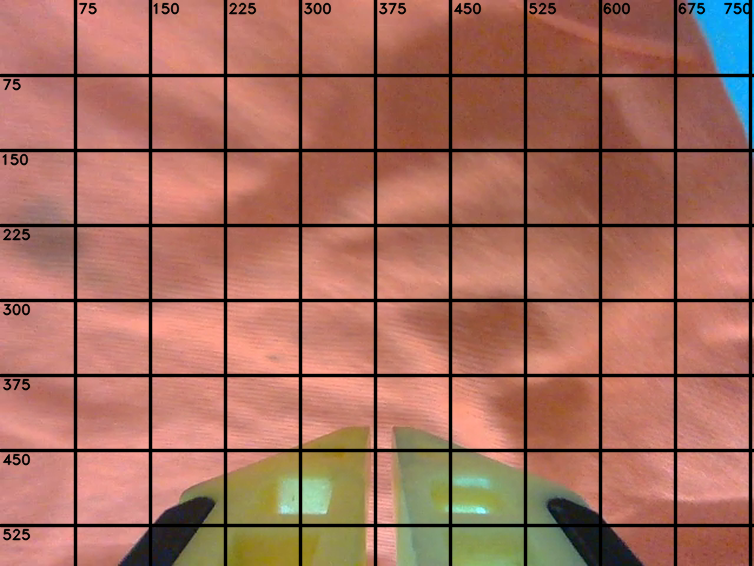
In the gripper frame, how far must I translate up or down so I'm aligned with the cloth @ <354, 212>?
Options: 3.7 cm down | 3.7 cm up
3.7 cm up
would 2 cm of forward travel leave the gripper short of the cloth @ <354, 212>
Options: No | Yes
Yes
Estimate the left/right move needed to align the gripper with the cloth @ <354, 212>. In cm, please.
0.7 cm to the left.
